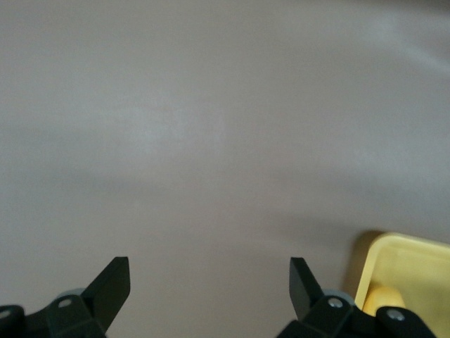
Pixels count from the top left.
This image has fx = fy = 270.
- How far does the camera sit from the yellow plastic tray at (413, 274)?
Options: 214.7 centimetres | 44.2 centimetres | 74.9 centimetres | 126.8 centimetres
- 44.2 centimetres
